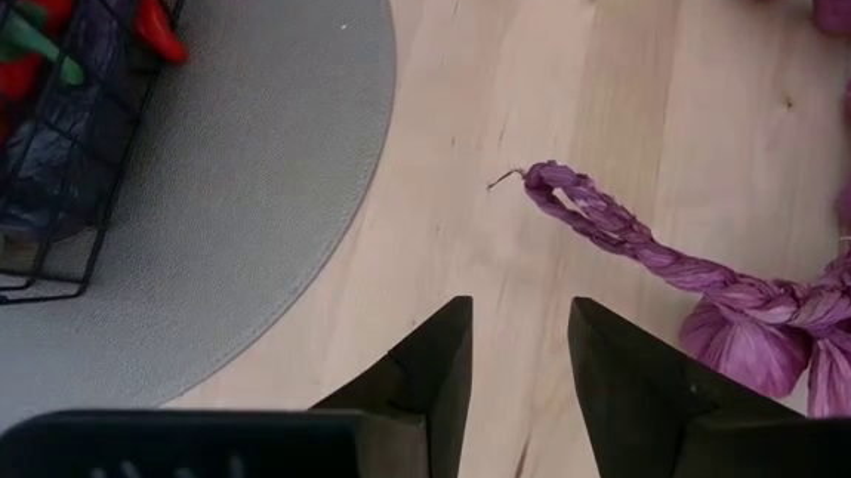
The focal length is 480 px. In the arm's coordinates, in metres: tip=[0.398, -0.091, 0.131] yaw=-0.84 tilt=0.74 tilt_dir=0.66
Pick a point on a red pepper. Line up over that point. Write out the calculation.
Red pepper: at (153, 27)
Going straight down, the gripper lands at: (483, 384)
Offset right in the picture ≈ -0.174 m
Offset up in the picture ≈ 0.173 m
Picture right, in the arm's axes = (cos(yaw), sin(yaw)) = (cos(-0.84), sin(-0.84)) = (0.667, -0.745)
Picture up, in the arm's axes = (-sin(yaw), cos(yaw)) = (0.745, 0.667)
Move = offset right · picture right + offset up · picture up = -0.174 · (0.667, -0.745) + 0.173 · (0.745, 0.667) = (0.013, 0.245) m
Target = tip + move = (0.398, -0.091) + (0.013, 0.245) = (0.411, 0.154) m
Length of the move = √(0.013² + 0.245²) = 0.245 m
Lined up to begin with (within 0.02 m)? 0.245 ≥ 0.02, so no
